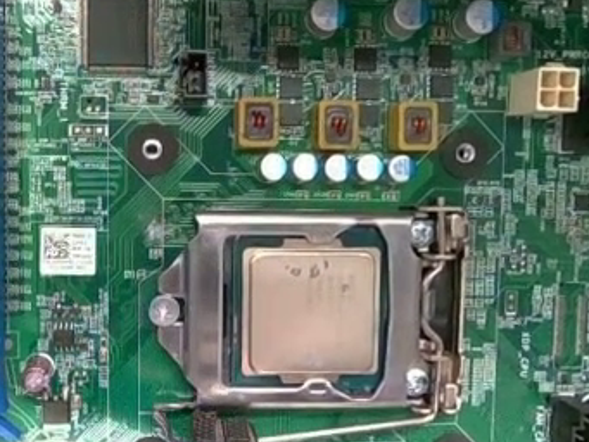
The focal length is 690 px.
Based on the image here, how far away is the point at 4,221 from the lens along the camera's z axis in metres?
0.15

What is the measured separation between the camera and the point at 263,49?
0.530 feet

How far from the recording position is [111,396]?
0.16 meters

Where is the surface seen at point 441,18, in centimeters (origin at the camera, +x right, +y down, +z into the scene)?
(3.4, -4.8, 17.0)

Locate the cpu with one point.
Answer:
(313, 311)

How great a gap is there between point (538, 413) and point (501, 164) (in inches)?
2.48

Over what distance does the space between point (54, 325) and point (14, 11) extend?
74mm

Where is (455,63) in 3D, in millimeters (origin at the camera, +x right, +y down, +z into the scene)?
(38, -38, 171)

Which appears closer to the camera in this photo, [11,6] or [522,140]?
[11,6]

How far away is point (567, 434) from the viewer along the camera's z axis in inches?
6.94

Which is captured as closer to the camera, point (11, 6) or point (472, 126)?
point (11, 6)

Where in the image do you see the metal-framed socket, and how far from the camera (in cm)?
[427, 318], 17.1 cm

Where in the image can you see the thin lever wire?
(351, 425)

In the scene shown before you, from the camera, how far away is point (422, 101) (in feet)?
0.53

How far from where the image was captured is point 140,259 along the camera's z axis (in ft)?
0.52

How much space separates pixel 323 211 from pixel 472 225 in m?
0.04

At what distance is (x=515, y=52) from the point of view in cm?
16.8

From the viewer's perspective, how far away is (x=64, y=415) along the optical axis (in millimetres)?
155

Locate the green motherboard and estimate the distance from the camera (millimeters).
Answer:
(92, 370), 157 millimeters
